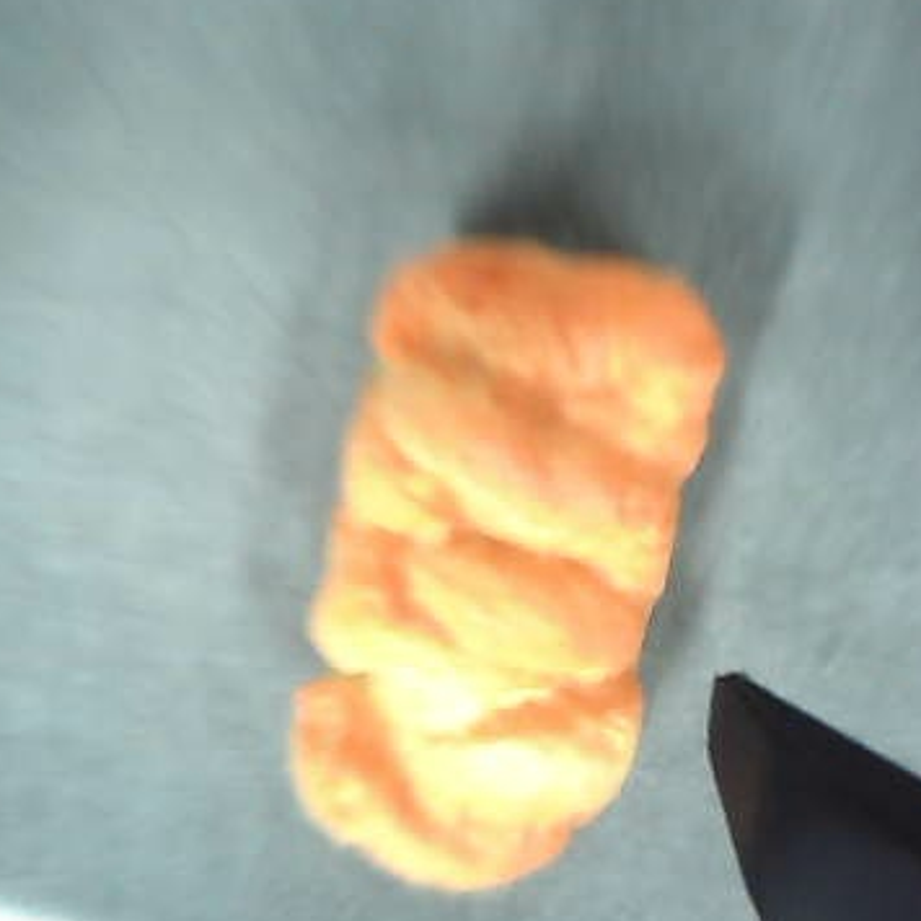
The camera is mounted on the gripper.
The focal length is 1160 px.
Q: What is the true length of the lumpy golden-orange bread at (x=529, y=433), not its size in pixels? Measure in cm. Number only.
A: 10.9
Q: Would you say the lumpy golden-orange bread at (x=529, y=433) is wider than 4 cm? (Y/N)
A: Y.
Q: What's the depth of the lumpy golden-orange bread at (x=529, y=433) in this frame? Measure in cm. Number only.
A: 17.9
